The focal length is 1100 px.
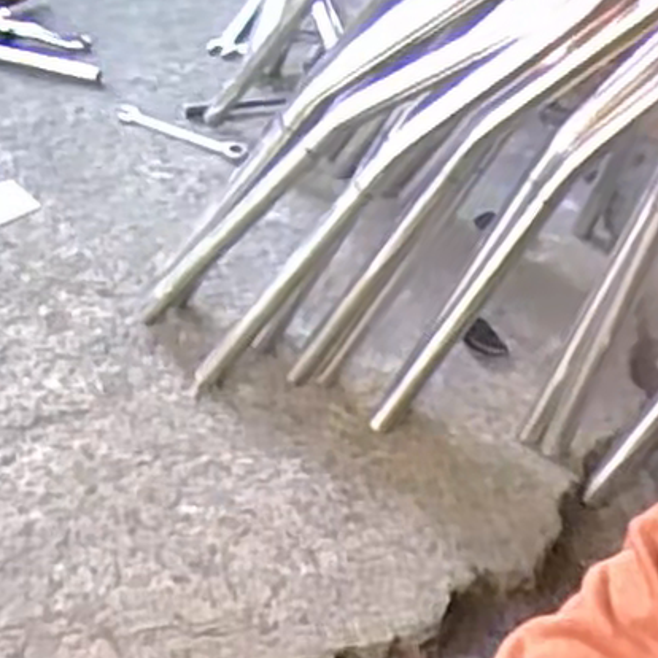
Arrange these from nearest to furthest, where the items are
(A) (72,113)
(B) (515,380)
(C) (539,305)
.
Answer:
(B) (515,380) < (C) (539,305) < (A) (72,113)

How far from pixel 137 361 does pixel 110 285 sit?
105 millimetres

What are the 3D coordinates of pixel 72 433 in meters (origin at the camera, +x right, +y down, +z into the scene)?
(-0.207, 0.084, 0.879)

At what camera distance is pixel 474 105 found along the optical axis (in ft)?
2.58

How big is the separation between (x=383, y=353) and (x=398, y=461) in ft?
0.39

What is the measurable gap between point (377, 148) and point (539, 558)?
1.086 feet

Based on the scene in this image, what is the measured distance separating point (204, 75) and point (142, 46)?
4.03 inches

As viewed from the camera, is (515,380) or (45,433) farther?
(515,380)

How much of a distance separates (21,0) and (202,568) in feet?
2.84

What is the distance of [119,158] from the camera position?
1173 mm

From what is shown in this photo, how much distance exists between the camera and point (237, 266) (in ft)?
3.45

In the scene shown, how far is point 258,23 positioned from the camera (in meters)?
1.42

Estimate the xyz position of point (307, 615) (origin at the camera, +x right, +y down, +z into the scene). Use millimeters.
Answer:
(-15, 199, 771)

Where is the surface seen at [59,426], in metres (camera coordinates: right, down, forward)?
(-0.218, 0.079, 0.882)

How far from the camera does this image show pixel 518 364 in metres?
0.99

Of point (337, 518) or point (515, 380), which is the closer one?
point (337, 518)

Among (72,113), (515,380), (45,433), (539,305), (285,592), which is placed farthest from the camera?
(72,113)

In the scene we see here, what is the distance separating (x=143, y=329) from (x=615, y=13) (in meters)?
0.47

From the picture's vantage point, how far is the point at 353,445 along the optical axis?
0.91 metres

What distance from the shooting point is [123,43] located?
135.2 cm

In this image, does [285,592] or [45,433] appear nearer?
[285,592]

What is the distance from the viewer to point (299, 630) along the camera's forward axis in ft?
2.50

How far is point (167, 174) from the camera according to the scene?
116.0 cm
